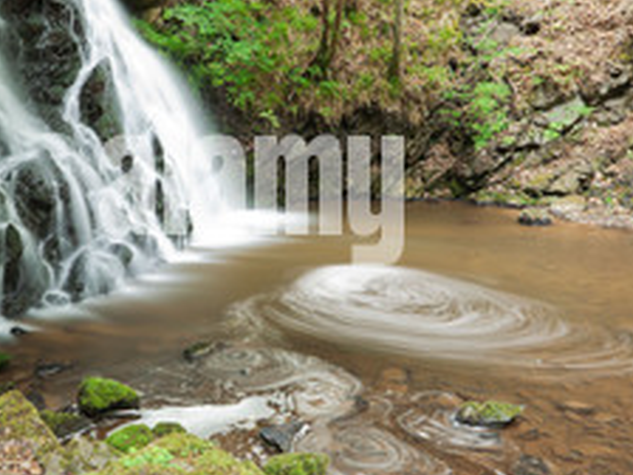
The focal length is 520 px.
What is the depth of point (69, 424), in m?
3.59
